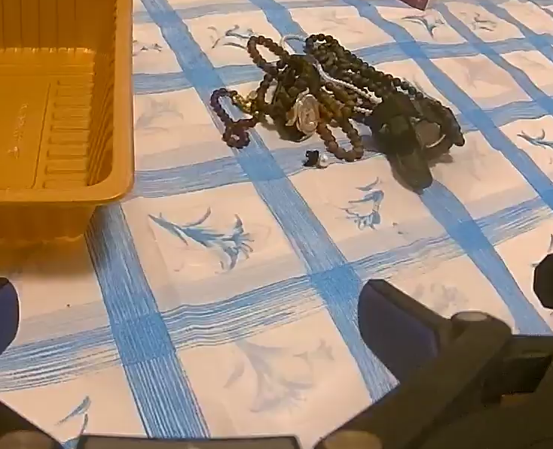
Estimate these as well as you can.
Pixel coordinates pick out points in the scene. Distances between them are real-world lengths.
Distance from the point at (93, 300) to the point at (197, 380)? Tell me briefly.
About 3.0 inches, straight-line.
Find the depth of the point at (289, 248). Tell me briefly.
Around 14.3 inches.
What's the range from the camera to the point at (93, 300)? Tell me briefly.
Approximately 12.1 inches.
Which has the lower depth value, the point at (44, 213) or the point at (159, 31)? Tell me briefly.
Pretty sure it's the point at (44, 213).
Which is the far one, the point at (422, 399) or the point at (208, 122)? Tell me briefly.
Farther: the point at (208, 122)
